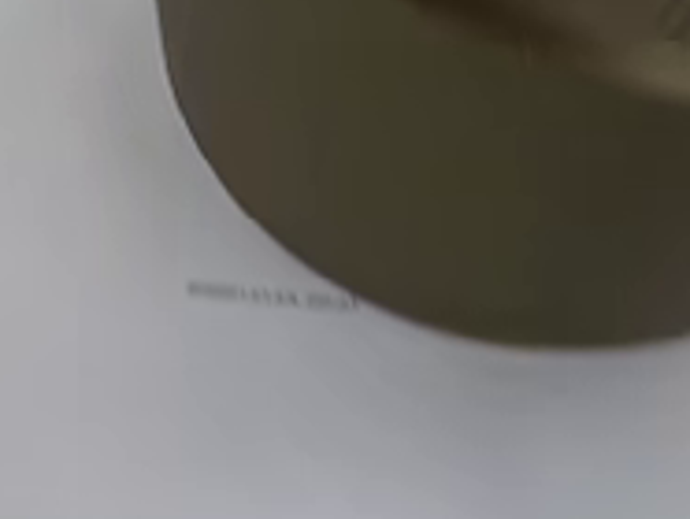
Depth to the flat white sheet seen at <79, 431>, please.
Roughly 24.4 cm from the viewpoint.
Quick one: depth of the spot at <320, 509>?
24.4 cm.
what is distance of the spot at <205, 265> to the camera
The spot at <205, 265> sits about 26.0 cm away.
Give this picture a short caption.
Dark rounded object on a pale printed surface
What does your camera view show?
A blurry close-up shows the curved edge of a dark olive-brown object over a pale greyish-white surface with a short line of small, illegible dark print.
